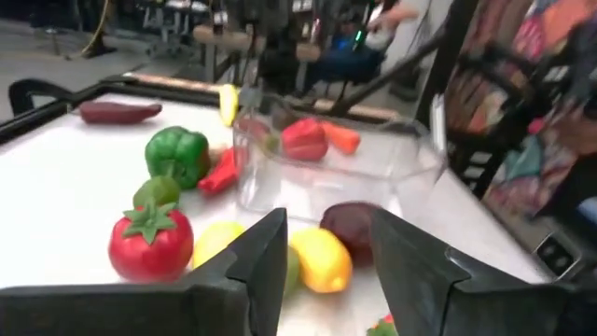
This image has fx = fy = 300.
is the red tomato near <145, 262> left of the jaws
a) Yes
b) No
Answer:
a
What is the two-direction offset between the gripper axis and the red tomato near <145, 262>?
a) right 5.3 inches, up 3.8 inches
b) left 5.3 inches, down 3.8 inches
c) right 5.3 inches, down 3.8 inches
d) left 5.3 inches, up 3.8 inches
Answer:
b
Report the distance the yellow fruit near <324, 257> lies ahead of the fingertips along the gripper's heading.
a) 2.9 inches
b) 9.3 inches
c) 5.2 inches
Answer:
c
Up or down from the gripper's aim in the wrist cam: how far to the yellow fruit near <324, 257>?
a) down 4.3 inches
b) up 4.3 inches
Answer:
a
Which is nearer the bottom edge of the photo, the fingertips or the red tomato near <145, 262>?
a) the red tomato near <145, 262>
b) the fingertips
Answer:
a
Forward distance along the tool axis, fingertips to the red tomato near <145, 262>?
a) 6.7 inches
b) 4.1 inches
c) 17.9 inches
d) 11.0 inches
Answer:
b
